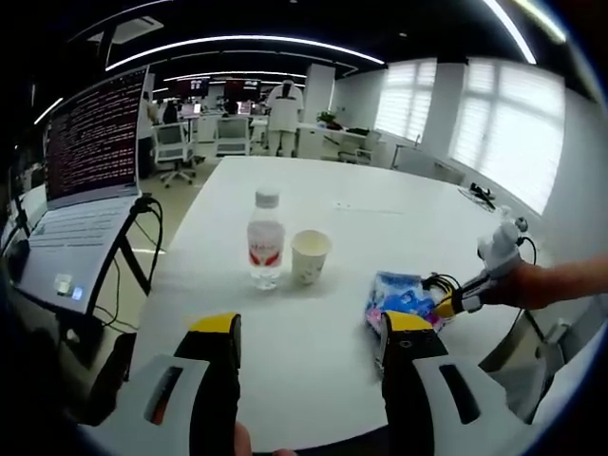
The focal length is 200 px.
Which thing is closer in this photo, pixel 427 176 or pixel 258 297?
pixel 258 297

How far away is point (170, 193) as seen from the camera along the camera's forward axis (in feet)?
7.00

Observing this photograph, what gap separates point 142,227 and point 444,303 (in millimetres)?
2348

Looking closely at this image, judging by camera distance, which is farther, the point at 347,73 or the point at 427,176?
the point at 347,73

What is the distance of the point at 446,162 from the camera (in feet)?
8.37

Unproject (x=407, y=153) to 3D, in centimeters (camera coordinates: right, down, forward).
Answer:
(101.4, -77.5, 184.9)

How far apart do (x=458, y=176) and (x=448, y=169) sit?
0.764ft

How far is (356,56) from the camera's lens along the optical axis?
367.5 centimetres

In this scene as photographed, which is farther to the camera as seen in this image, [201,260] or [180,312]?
[201,260]

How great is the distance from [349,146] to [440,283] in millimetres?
3576

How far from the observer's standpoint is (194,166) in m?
2.71

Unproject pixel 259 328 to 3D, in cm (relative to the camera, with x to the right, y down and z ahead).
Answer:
(-7.8, 15.5, 27.5)

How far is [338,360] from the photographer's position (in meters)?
0.24

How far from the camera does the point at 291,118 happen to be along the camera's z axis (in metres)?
2.48

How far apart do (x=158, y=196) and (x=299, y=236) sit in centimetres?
261.8

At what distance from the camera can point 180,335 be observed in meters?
0.23

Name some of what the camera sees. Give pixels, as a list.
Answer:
- water bottle (265, 240)
- laptop (80, 180)
- black stand (134, 263)
- windows (495, 133)

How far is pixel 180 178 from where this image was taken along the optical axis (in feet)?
8.29
